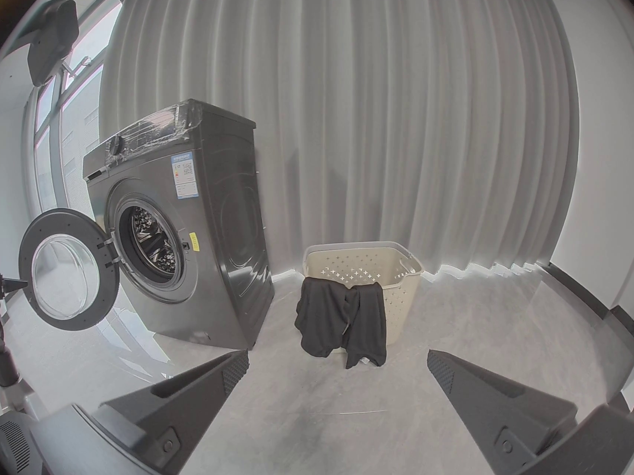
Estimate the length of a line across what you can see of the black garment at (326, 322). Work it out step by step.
Actual size: about 27.1 cm
Opposite edges: (295, 320), (385, 327)
Size in pixels = sqrt((385 - 295)^2 + (327 - 320)^2) = 90 px
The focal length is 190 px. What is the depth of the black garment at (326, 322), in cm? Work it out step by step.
Depth = focal length * actual size / size in pixels = 190 * 27.1 / 90 = 57.2 cm
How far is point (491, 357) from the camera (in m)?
0.600
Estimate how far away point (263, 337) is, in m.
0.757
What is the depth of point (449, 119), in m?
0.766
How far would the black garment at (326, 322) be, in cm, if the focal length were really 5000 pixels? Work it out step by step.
Depth = focal length * actual size / size in pixels = 5000 * 27.1 / 90 = 1505.6 cm
